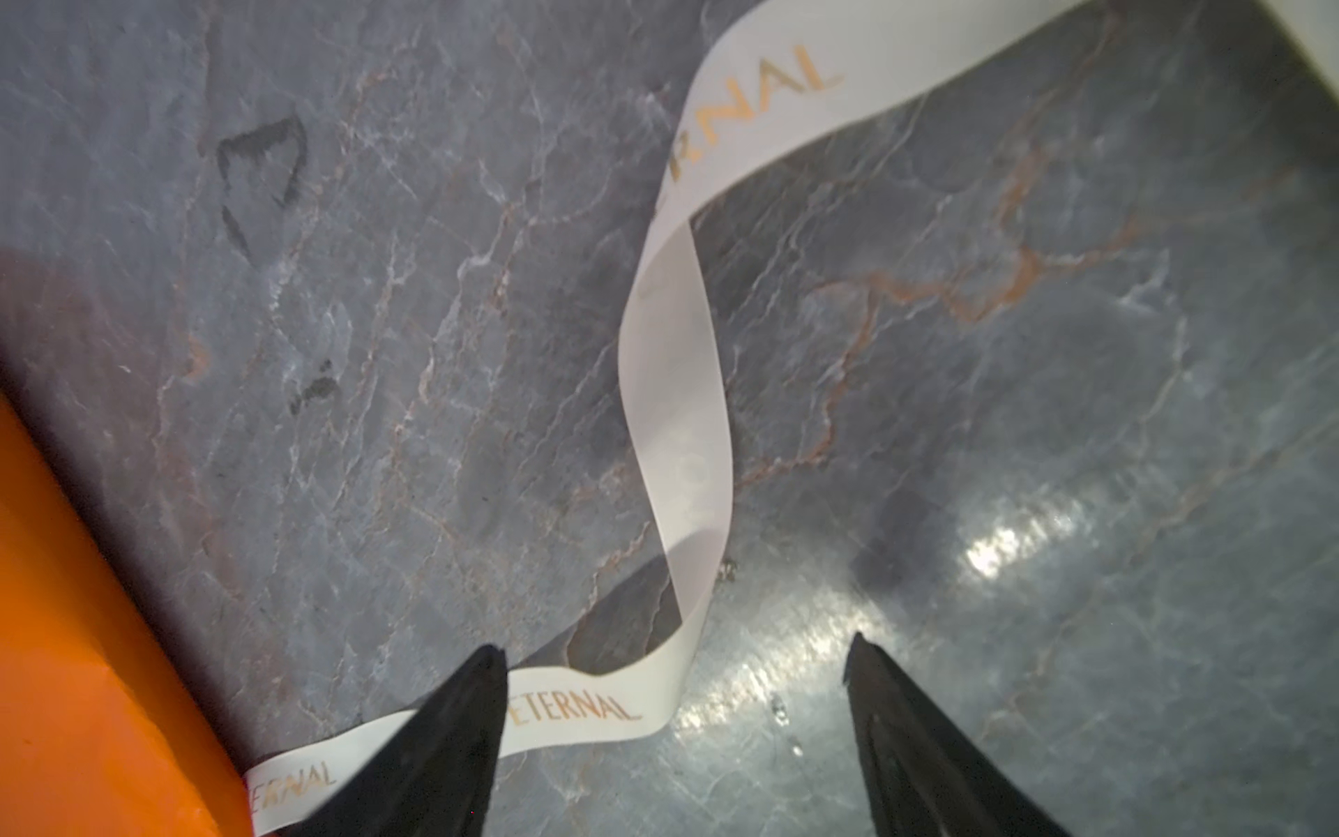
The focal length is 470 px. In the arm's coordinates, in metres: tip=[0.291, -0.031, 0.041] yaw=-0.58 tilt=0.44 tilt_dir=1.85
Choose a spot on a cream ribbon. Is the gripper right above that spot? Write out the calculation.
Cream ribbon: pixel (811, 65)
Going straight down, the gripper lands at: (709, 589)
Error right in the image ≈ 0.021 m
Error up in the image ≈ 0.106 m
Image right, in the arm's axes = (cos(yaw), sin(yaw)) = (cos(-0.58), sin(-0.58)) = (0.836, -0.548)
Image up, in the arm's axes = (-sin(yaw), cos(yaw)) = (0.548, 0.836)
Move = error right × image right + error up × image up = 0.021 × (0.836, -0.548) + 0.106 × (0.548, 0.836) = (0.076, 0.077) m
Goal = tip + move = (0.291, -0.031) + (0.076, 0.077) = (0.367, 0.046) m
Length of the move = √(0.076² + 0.077²) = 0.108 m
Lined up (within 0.02 m)? 0.108 ≥ 0.02, so no
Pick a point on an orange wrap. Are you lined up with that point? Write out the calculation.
Orange wrap: pixel (146, 765)
Going straight down, the gripper lands at: (709, 589)
Error right in the image ≈ -0.236 m
Error up in the image ≈ -0.108 m
Image right, in the arm's axes = (cos(yaw), sin(yaw)) = (cos(-0.58), sin(-0.58)) = (0.836, -0.548)
Image up, in the arm's axes = (-sin(yaw), cos(yaw)) = (0.548, 0.836)
Move = error right × image right + error up × image up = -0.236 × (0.836, -0.548) + (-0.108) × (0.548, 0.836) = (-0.256, 0.039) m
Goal = tip + move = (0.291, -0.031) + (-0.256, 0.039) = (0.035, 0.008) m
Length of the move = √((-0.256)² + 0.039²) = 0.259 m
Lined up (within 0.02 m)? 0.259 ≥ 0.02, so no
